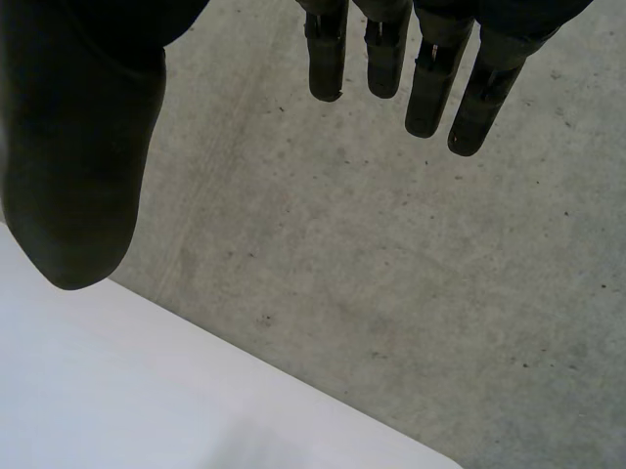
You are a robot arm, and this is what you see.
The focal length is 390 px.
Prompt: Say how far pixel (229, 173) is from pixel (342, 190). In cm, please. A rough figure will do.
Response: 21

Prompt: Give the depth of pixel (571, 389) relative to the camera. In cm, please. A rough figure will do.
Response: 64

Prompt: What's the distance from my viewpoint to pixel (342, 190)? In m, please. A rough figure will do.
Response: 0.67

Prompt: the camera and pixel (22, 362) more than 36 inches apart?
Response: No

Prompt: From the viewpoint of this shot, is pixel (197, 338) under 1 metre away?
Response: Yes

